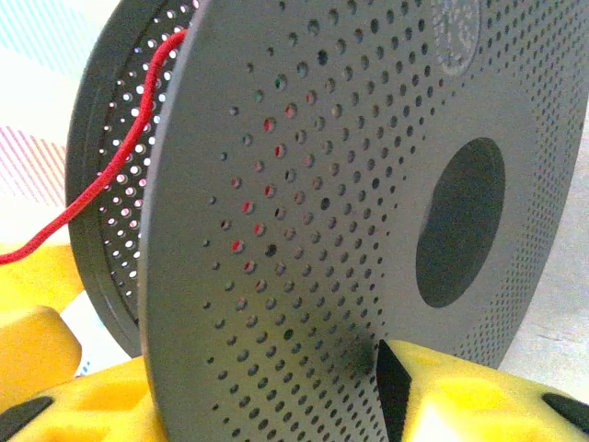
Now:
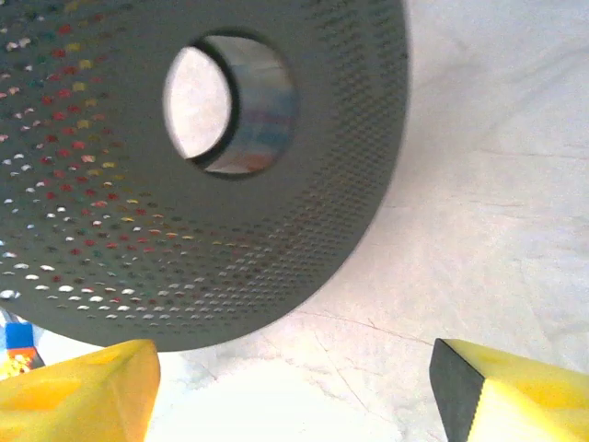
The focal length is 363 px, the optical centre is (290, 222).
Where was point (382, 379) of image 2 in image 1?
out of view
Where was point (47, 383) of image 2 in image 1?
on the gripper
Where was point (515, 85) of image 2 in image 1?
out of view
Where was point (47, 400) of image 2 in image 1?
on the gripper
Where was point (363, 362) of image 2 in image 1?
out of view
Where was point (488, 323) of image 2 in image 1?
out of view
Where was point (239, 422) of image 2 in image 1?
out of view
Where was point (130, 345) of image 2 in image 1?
on the gripper
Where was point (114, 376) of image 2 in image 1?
on the gripper
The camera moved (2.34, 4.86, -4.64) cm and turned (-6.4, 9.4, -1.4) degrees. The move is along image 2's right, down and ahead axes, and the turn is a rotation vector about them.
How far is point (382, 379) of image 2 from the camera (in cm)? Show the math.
Same point in image 1: out of view, so can't triangulate
Depth ≈ 22.3 cm
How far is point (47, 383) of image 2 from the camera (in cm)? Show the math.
Same point in image 1: it moves with the camera, so can't triangulate
Depth ≈ 7.1 cm
